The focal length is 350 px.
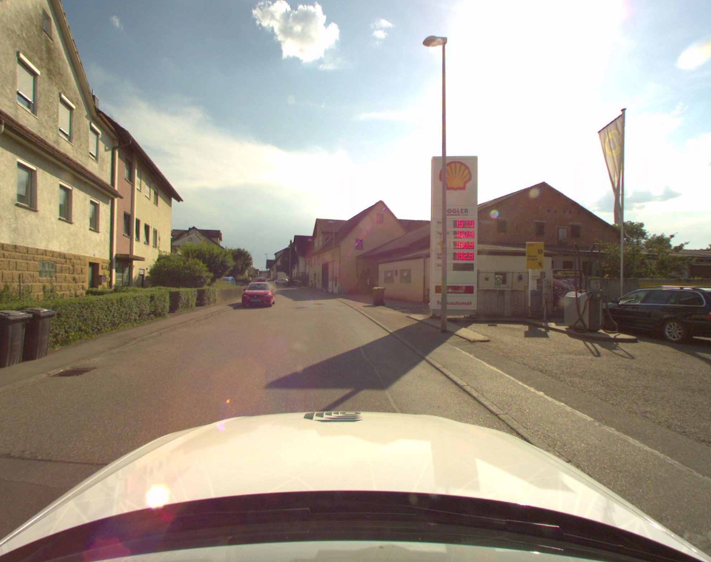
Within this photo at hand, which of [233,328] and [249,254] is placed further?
[249,254]

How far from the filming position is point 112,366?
19.5 ft

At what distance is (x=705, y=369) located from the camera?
6.27 m

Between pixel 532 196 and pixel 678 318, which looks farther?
pixel 532 196

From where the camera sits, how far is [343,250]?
4048cm

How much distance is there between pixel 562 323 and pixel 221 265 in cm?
1787

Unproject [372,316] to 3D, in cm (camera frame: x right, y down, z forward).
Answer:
(64, 143, 1434)

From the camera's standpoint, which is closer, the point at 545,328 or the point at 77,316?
the point at 77,316

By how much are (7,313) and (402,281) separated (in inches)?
919

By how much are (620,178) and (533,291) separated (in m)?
5.57

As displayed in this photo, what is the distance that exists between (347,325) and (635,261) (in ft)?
69.3

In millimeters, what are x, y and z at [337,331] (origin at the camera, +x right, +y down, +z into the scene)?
(-598, 1468, 10325)

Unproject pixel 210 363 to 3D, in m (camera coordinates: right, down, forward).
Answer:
(-2.77, 1.54, 6.35)

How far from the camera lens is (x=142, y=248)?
61.6 ft

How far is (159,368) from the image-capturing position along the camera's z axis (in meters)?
5.86

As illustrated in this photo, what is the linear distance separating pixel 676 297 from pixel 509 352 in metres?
5.99

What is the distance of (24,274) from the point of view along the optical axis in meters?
8.65

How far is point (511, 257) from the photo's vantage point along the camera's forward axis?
21052mm

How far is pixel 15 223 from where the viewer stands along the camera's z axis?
8.27 m

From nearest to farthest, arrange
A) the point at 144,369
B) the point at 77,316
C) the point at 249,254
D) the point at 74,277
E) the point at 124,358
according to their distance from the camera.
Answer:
the point at 144,369 → the point at 124,358 → the point at 77,316 → the point at 74,277 → the point at 249,254

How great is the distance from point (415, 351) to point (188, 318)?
9.31m

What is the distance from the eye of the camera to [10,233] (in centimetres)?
812

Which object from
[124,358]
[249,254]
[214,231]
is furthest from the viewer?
[214,231]
